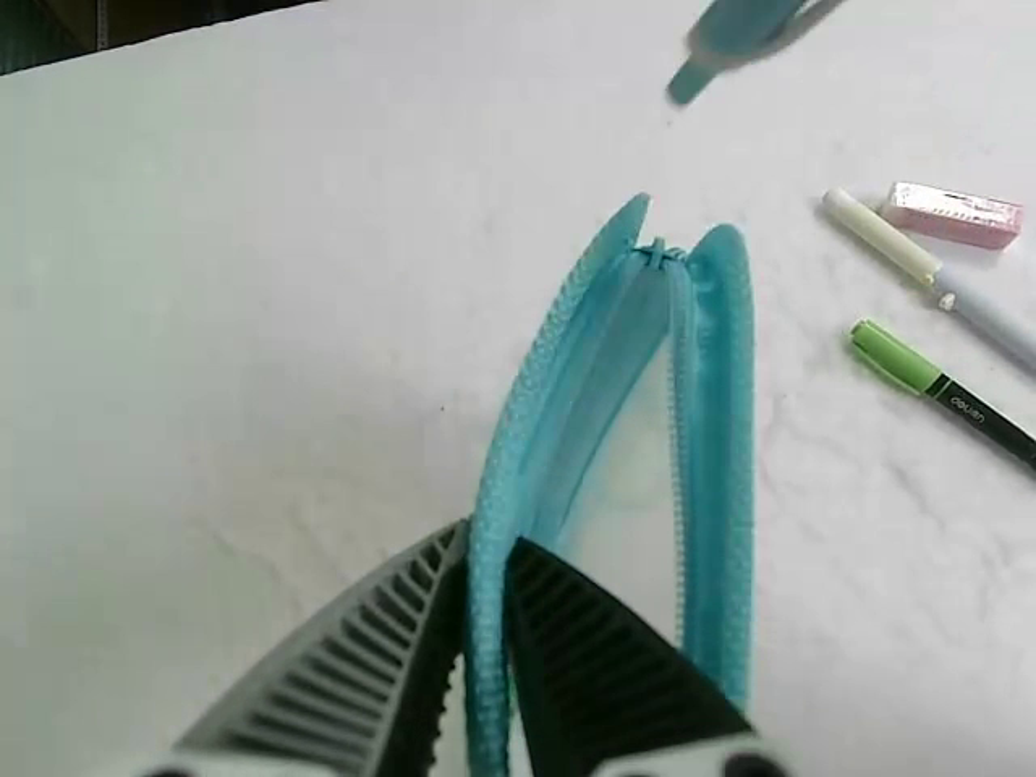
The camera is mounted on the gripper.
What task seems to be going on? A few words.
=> Opening a zippered pouch
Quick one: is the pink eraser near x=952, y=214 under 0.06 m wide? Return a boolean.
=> true
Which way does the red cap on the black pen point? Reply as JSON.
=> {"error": "The black pen's cap is green, not red", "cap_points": "toward the upper left"}
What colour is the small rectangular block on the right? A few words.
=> Pink and white
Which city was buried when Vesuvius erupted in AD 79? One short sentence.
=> Pompeii was buried by the eruption, as was nearby Herculaneum.
